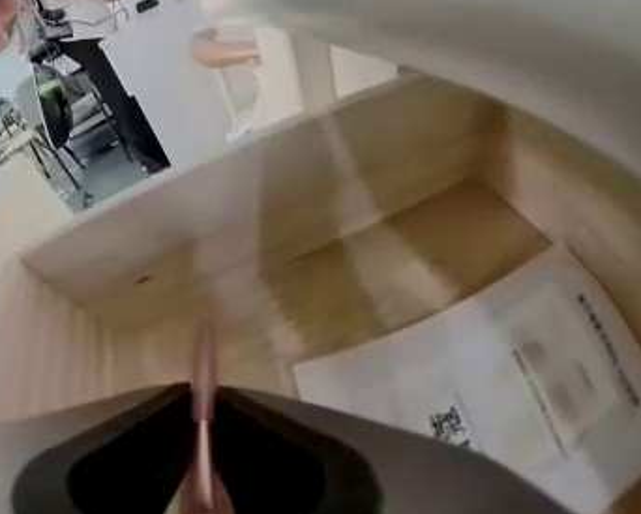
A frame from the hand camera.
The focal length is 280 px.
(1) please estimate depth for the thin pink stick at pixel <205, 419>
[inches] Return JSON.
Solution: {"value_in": 3.6}
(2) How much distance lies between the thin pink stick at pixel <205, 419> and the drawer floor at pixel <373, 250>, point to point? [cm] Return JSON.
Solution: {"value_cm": 11.7}
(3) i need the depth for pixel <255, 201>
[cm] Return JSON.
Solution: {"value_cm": 11.8}
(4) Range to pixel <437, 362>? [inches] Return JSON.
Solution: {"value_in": 5.0}
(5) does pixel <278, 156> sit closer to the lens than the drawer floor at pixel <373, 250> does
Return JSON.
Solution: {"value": true}
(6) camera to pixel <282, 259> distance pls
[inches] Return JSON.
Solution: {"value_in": 6.0}
